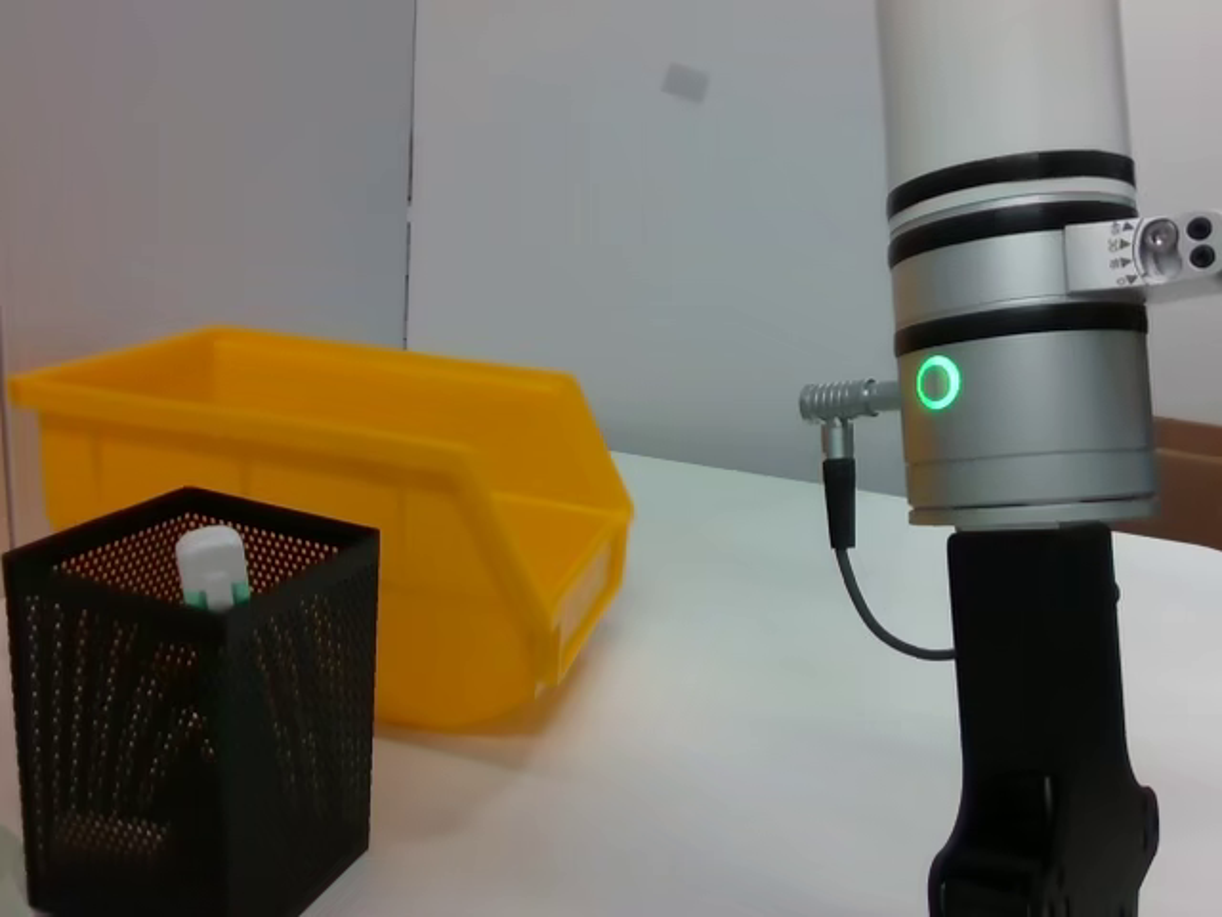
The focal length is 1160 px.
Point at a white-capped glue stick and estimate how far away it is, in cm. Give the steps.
Location: (216, 562)
Edges: (205, 528), (220, 611)
Size in the image = sqrt((220 - 205)**2 + (611 - 528)**2) = 84 px
Physical size ~ 2.1 cm
Distance = focal length * physical size / size in the image = 1160 * 2.1 / 84 = 29.0 cm
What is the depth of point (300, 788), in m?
0.333
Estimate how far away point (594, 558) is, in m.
0.490
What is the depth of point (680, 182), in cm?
84.6
